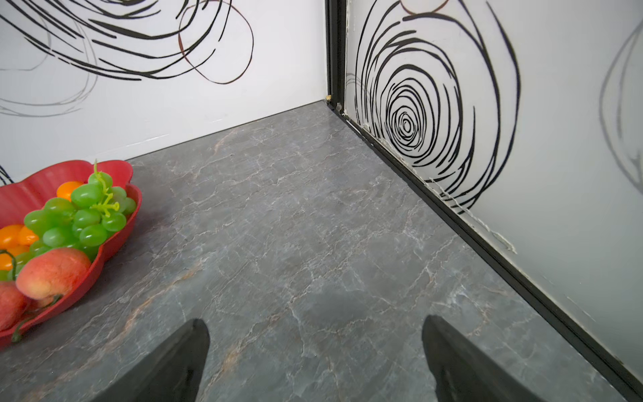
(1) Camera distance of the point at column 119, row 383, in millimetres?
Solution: roughly 63 mm
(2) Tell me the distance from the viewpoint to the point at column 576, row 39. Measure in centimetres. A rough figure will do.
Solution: roughly 17 cm
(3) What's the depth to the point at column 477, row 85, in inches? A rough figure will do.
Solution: roughly 9 in
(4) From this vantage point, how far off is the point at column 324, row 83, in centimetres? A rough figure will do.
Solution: roughly 50 cm
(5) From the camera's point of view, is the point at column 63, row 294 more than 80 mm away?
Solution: yes
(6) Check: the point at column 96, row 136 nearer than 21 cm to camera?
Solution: no
